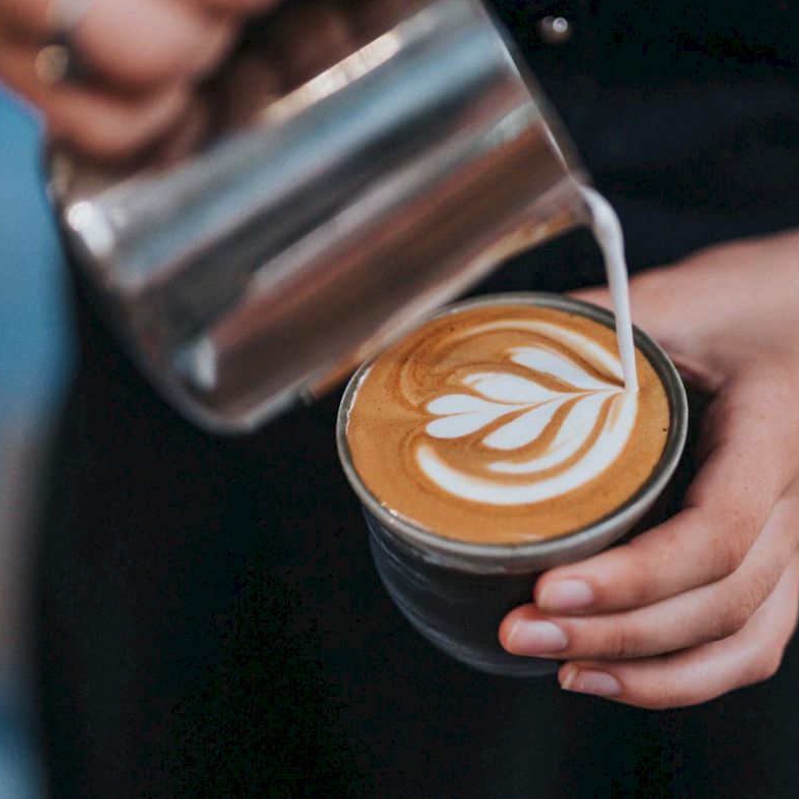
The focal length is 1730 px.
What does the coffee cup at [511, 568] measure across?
roughly 3.4 inches

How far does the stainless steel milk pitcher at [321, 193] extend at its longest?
I'd guess 3.8 inches.

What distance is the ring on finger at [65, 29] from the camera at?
That's 12.2 inches.

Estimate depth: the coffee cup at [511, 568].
Close to 15.3 inches.

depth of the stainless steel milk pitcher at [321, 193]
Close to 13.5 inches.

